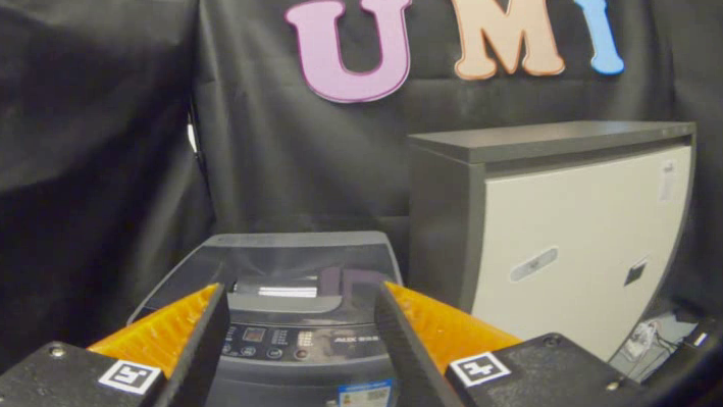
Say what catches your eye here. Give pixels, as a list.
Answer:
- black cloth wall (33,31)

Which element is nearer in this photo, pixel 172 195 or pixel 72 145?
pixel 72 145

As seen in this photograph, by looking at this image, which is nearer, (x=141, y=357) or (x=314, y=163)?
(x=141, y=357)

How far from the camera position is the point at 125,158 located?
28.7cm

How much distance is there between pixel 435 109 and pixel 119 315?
44.6cm

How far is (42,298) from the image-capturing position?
215 mm

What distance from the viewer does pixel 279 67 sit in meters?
0.306

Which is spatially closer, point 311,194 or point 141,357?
point 141,357

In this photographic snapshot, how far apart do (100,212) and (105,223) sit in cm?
1.5

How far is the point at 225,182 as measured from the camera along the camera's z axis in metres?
0.331

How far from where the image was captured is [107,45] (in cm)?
22.6

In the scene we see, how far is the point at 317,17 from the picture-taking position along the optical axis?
289 mm

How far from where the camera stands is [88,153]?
0.255 m

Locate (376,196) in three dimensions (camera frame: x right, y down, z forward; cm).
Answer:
(1.6, -0.8, 34.9)

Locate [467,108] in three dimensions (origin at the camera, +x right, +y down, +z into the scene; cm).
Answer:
(11.3, -10.8, 32.3)

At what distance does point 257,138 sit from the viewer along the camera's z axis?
0.323m

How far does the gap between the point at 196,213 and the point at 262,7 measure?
269mm

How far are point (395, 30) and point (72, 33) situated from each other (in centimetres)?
33.5
